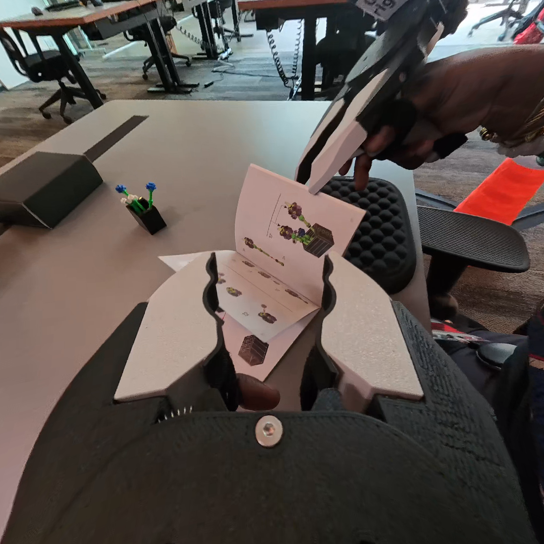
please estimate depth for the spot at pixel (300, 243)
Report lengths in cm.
21.1 cm
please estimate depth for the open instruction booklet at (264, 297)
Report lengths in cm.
23.7 cm
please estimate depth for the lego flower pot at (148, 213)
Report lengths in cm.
29.2 cm
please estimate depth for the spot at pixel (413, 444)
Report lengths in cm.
4.8 cm
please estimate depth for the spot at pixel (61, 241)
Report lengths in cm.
31.9 cm
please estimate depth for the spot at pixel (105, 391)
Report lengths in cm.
6.1 cm
